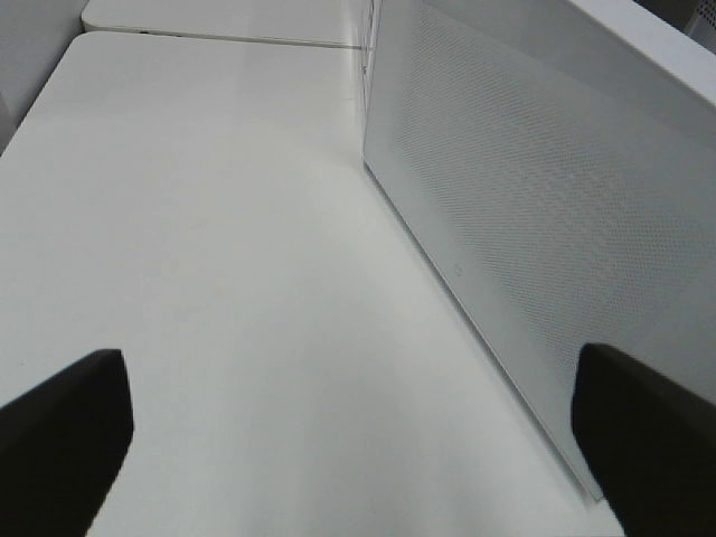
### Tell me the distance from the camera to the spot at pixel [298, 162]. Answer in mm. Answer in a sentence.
I'd estimate 512 mm.

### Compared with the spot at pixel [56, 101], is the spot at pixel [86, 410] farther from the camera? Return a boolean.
False

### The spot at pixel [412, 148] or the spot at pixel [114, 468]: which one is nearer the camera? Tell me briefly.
Should be the spot at pixel [114, 468].

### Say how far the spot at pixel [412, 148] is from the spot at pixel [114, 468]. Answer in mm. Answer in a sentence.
It comes to 342 mm.

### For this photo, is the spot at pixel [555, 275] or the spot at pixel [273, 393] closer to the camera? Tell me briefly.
The spot at pixel [555, 275], it seems.

